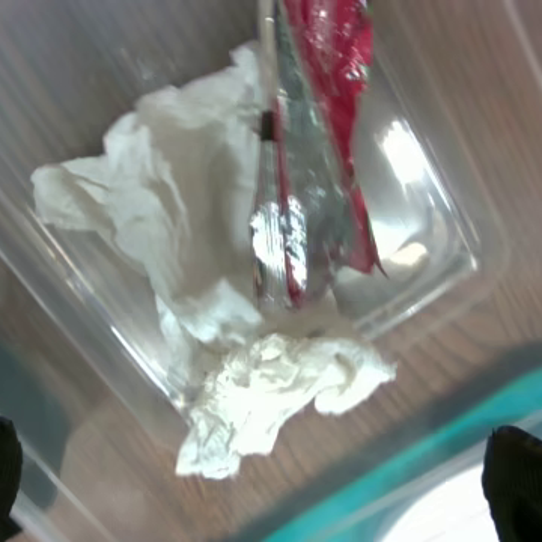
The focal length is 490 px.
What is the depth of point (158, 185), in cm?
15.9
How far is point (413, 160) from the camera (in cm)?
21.3
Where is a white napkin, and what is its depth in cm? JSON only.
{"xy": [157, 194], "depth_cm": 16.0}
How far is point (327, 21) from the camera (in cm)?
15.3
